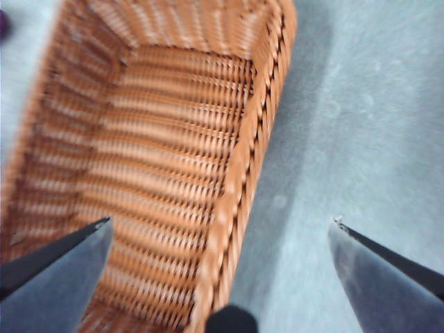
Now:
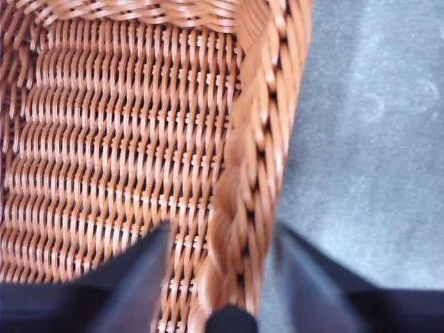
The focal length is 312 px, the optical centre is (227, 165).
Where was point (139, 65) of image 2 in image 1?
[191, 75]
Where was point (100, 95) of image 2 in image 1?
[164, 92]
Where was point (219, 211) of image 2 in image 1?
[234, 162]
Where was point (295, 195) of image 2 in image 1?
[282, 161]
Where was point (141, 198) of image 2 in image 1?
[184, 157]
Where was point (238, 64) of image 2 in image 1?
[252, 77]
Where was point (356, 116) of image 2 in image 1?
[323, 114]
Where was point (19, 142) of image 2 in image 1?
[104, 119]
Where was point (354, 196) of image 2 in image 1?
[318, 163]
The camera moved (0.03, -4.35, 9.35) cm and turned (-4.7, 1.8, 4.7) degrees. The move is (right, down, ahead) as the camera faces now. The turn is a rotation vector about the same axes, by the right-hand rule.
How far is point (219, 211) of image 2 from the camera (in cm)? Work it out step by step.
Match in image 1: (234, 162)
Lens distortion: small
With the camera's turn undone = (234, 162) rotated by (4.7, -1.8, -4.7) degrees = (223, 136)
Disparity in y = 136 - 211 = -75 px
Pixels from centre = 136 - 165 = -29 px
Depth = (focal length * move down - pixels from centre * move ahead) / disparity = (312 * (-4.35) - (-29) * 9.35) / (-75) = (-1357.2 - (-271.15)) / (-75) = -1086.05 / (-75) = 14.5 cm
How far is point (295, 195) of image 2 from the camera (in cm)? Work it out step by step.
Match in image 1: (282, 161)
Lens distortion: small
With the camera's turn undone = (282, 161) rotated by (4.7, -1.8, -4.7) degrees = (271, 131)
Disparity in y = 131 - 195 = -64 px
Pixels from centre = 131 - 165 = -34 px
Depth = (focal length * move down - pixels from centre * move ahead) / disparity = (312 * (-4.35) - (-34) * 9.35) / (-64) = (-1357.2 - (-317.9)) / (-64) = -1039.3 / (-64) = 16.2 cm
